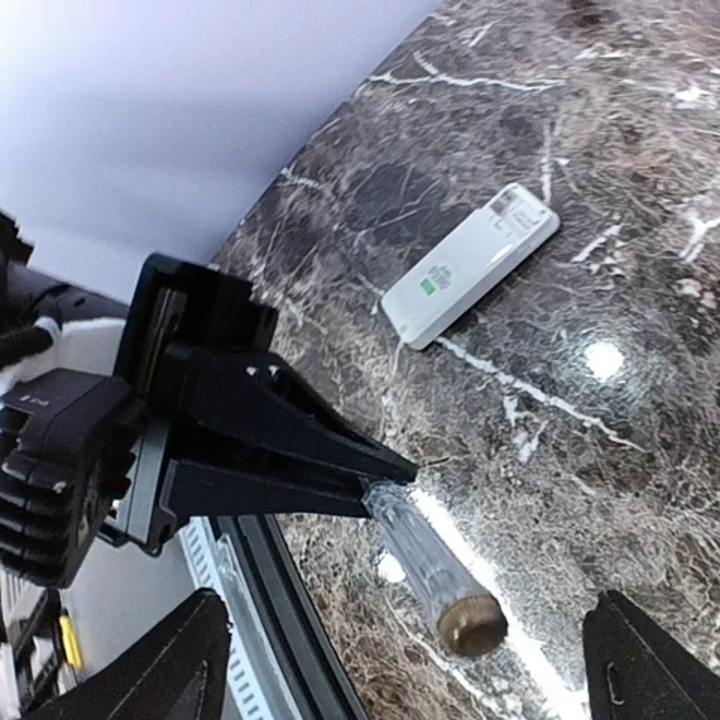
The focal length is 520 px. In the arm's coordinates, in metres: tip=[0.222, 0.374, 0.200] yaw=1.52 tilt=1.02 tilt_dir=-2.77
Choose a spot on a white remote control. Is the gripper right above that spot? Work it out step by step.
White remote control: pixel (503, 231)
Going straight down, the gripper lands at: (421, 621)
Offset right in the image: about -0.037 m, ignoring height (the point only appears right of the landing spot because of the viewpoint)
Offset up in the image: about 0.236 m
Image right, in the arm's axes = (cos(yaw), sin(yaw)) = (cos(1.52), sin(1.52)) = (0.051, 0.999)
Image up, in the arm's axes = (-sin(yaw), cos(yaw)) = (-0.999, 0.051)
Move = offset right * image right + offset up * image up = -0.037 * (0.051, 0.999) + 0.236 * (-0.999, 0.051) = (-0.238, -0.025) m
Target = tip + move = (0.222, 0.374) + (-0.238, -0.025) = (-0.016, 0.349) m
Distance to move = sqrt((-0.238)^2 + (-0.025)^2) = 0.239 m
Lined up (within 0.02 m)? 0.239 >= 0.02, so no
